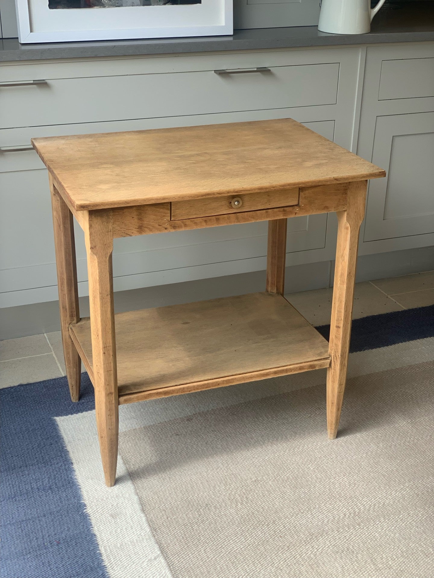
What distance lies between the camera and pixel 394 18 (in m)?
2.72

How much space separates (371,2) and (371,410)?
193 cm

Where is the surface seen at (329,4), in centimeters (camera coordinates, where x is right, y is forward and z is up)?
(42, 235, 105)

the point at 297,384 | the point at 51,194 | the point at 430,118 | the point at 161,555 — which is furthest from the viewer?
the point at 430,118

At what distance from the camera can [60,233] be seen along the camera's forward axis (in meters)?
1.73

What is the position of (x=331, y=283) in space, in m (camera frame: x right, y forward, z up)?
(0.50, 2.75, 0.03)

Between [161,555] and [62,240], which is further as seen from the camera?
[62,240]

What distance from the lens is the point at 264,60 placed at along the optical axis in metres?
2.19

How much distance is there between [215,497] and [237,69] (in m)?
1.40

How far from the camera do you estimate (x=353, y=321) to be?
8.05ft

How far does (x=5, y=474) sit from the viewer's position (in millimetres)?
1648

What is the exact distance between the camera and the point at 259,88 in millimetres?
2213

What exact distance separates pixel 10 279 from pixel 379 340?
132 cm

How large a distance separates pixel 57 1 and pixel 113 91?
352mm

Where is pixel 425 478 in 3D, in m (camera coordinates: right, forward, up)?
(0.54, 1.64, -0.49)

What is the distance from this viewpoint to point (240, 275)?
8.45ft

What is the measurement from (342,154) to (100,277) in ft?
2.22

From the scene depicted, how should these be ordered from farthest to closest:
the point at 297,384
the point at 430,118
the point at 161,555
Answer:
the point at 430,118 → the point at 297,384 → the point at 161,555

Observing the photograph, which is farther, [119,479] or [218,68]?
[218,68]

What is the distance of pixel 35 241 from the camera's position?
2148 mm

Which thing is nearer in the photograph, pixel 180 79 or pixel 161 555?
pixel 161 555

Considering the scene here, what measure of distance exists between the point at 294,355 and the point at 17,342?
1.12 meters

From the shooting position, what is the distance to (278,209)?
1.45m
